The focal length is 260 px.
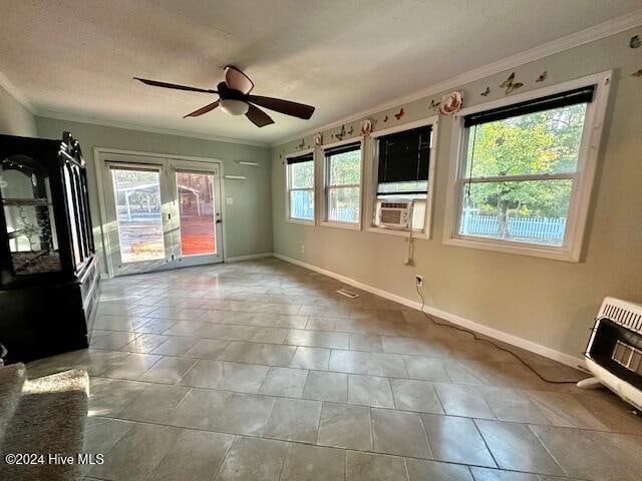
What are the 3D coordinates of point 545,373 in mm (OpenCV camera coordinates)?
(1717, 1018, 2002)

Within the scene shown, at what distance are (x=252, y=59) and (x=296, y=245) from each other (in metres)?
3.46

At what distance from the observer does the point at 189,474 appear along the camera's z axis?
122 cm

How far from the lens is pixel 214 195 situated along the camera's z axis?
5125 mm

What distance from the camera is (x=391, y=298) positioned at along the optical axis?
11.3ft

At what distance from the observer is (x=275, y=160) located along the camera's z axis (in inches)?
218

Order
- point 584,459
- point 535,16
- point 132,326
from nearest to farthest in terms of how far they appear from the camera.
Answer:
point 584,459 → point 535,16 → point 132,326

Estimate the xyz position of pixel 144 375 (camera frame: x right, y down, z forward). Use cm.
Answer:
(-130, 100, 193)

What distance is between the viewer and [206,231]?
5172 millimetres

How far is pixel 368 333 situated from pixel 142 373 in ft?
6.28

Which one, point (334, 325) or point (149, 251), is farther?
point (149, 251)

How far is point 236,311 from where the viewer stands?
306 centimetres

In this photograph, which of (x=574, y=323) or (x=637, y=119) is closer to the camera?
(x=637, y=119)

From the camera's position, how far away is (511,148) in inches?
92.7

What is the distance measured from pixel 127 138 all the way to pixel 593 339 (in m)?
6.00

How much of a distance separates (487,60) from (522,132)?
691 mm

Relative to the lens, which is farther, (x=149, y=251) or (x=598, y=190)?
(x=149, y=251)

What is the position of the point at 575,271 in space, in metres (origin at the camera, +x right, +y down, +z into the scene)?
(1.98, 0.24, 2.04)

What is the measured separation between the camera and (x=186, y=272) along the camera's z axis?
15.4 feet

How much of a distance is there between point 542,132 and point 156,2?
2.94 metres

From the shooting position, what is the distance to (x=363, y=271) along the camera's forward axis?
12.6 ft

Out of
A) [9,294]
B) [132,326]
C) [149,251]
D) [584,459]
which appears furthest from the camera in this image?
[149,251]

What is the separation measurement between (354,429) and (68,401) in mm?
1357
